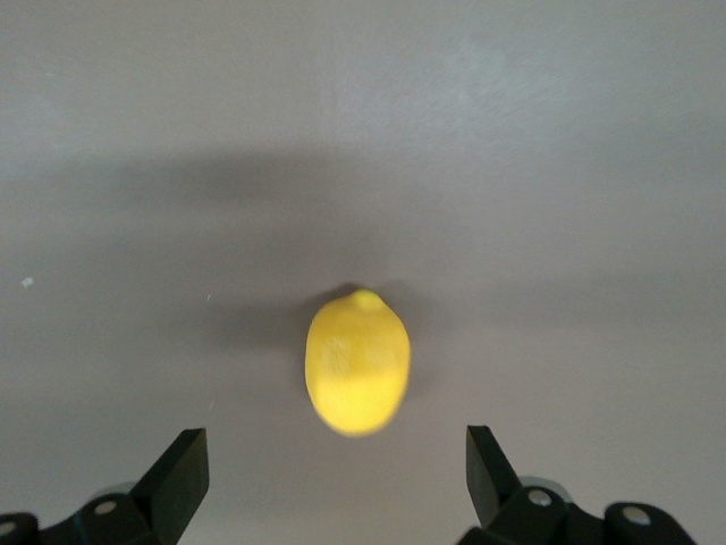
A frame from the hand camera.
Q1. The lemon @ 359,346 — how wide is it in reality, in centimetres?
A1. 6.0 centimetres, roughly.

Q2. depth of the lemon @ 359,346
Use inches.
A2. Depth: 9.5 inches.

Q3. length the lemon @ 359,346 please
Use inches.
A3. Roughly 3.4 inches at its longest.

